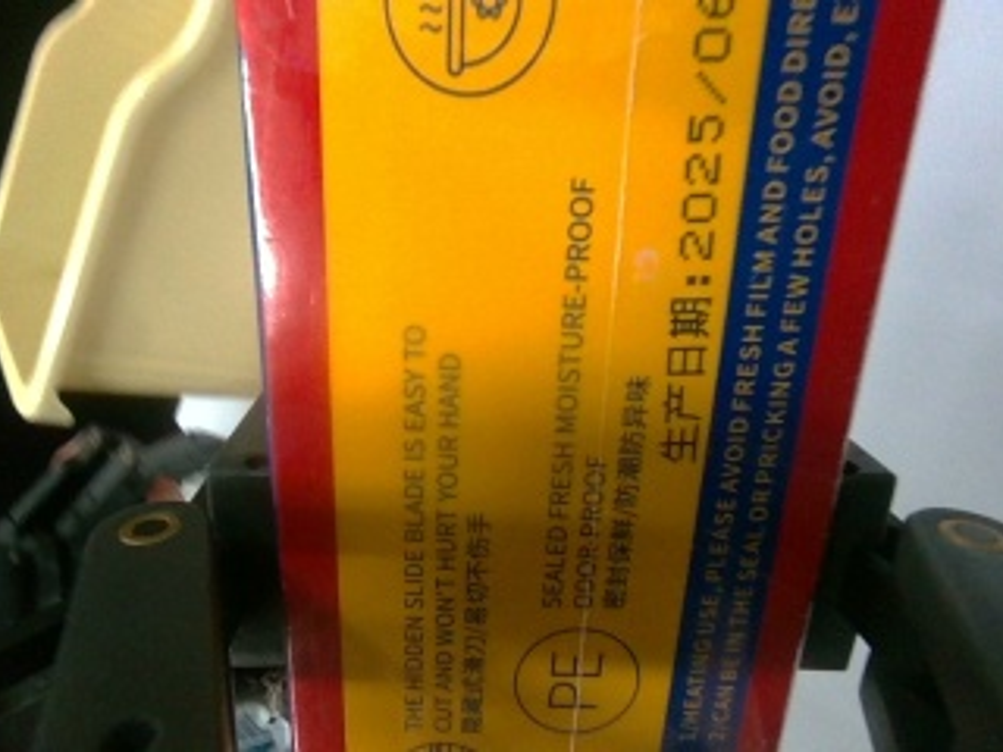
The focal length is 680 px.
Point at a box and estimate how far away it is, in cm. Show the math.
Location: (568, 283)
Edge pixels: (264, 376), (857, 376)
Size in pixels = 857 - 264 = 593 px
True size ≈ 5.7 cm
Depth = focal length × true size / size in pixels = 680 × 5.7 / 593 = 6.5 cm
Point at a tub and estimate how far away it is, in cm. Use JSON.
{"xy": [111, 236], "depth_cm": 27.3}
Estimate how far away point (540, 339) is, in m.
0.064
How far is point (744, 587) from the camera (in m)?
0.073
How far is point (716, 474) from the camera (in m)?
0.068
